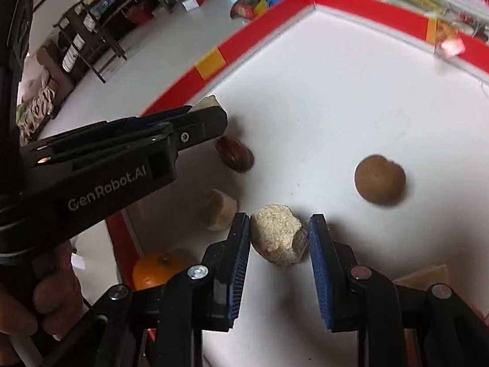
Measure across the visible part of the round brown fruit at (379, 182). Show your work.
Actual size ≈ 2.3 cm
Edges: (369, 203), (391, 160)
Apparent size = √((391 - 369)² + (203 - 160)²) = 48 px
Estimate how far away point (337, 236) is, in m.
0.129
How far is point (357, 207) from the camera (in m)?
0.134
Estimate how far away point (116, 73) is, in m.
2.533
